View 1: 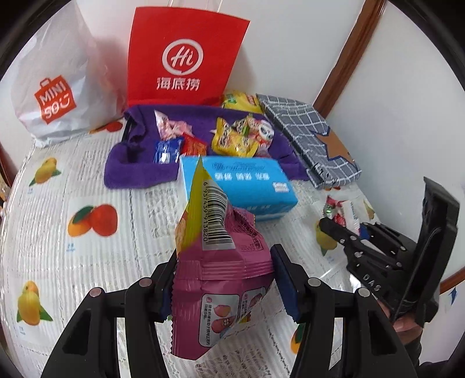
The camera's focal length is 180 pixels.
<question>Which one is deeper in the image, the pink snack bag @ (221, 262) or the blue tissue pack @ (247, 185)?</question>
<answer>blue tissue pack</answer>
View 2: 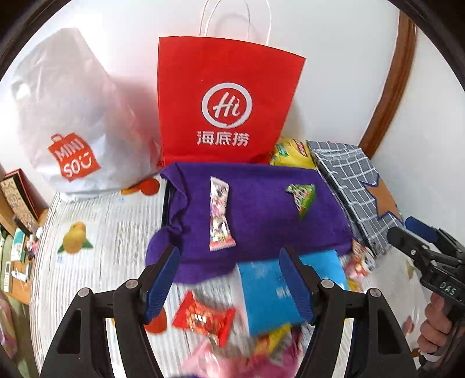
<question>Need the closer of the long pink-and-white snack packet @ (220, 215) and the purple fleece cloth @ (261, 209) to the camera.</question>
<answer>long pink-and-white snack packet</answer>
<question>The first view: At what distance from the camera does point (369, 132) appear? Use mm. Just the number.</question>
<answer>467</answer>
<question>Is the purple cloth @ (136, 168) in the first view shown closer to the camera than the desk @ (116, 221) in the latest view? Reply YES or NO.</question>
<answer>YES.</answer>
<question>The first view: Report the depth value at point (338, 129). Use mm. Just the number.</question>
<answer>589</answer>
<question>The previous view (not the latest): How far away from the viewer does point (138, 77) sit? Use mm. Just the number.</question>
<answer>270</answer>
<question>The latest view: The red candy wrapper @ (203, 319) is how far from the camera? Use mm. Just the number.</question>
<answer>179</answer>
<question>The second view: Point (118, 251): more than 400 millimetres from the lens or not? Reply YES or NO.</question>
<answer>NO.</answer>
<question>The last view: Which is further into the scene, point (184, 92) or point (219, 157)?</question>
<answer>point (219, 157)</answer>
